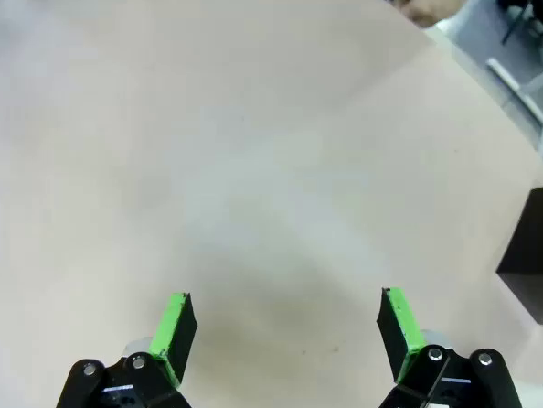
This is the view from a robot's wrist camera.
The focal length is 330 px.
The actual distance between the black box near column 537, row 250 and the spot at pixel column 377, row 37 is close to 10.1 inches.
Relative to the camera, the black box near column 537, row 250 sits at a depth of 9.4 inches.
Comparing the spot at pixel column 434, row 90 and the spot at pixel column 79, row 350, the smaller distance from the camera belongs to the spot at pixel column 79, row 350.
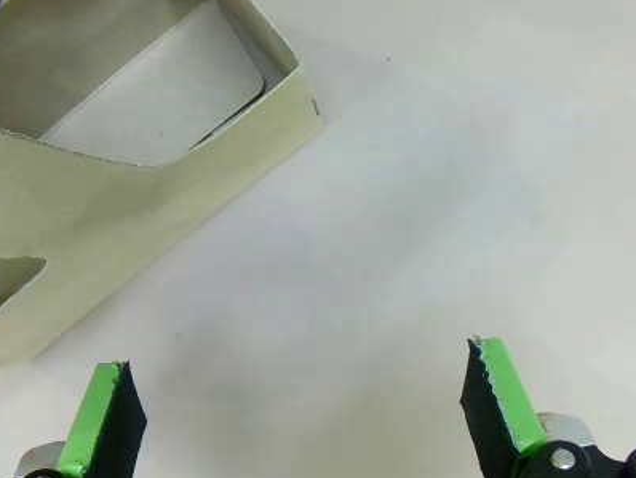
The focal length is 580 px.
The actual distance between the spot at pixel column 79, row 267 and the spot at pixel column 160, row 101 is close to 3.7 inches.
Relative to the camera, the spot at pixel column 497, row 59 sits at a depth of 9.3 inches.
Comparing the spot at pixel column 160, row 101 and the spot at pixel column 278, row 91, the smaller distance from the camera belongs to the spot at pixel column 278, row 91.
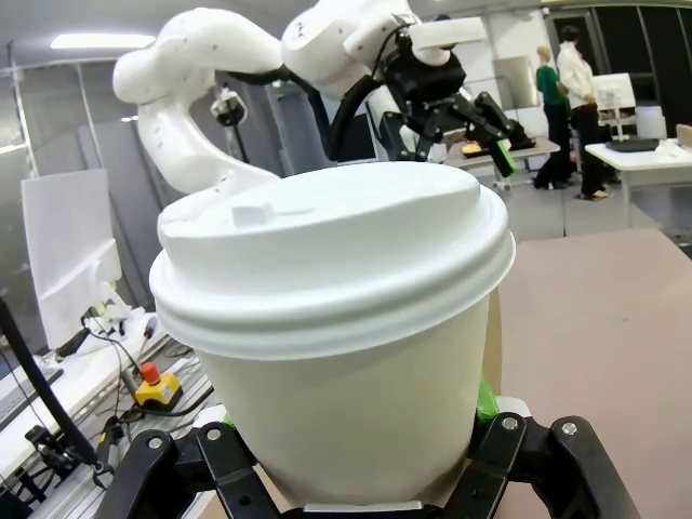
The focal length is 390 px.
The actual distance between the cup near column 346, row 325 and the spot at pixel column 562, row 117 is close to 185.2 inches.
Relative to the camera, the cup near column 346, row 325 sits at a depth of 2.4 inches.
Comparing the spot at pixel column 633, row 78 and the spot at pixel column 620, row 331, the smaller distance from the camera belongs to the spot at pixel column 620, row 331.
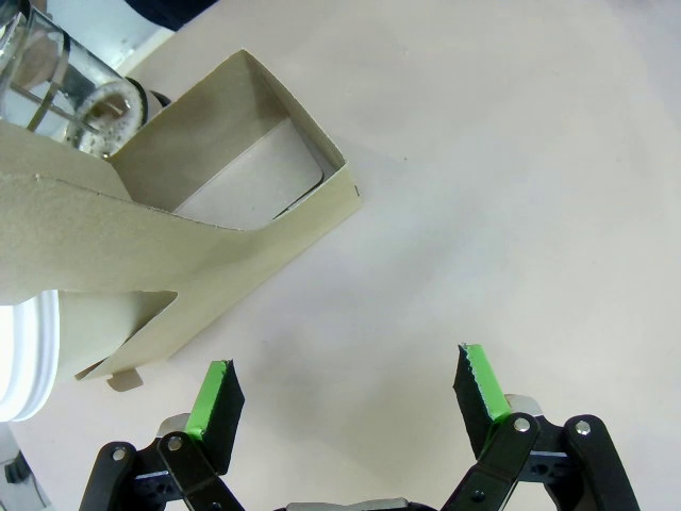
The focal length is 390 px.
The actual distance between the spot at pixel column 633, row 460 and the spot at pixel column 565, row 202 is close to 8.0 inches.
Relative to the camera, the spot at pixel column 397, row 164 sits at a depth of 9.6 inches.
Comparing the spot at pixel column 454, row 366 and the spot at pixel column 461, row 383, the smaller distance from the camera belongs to the spot at pixel column 461, row 383.
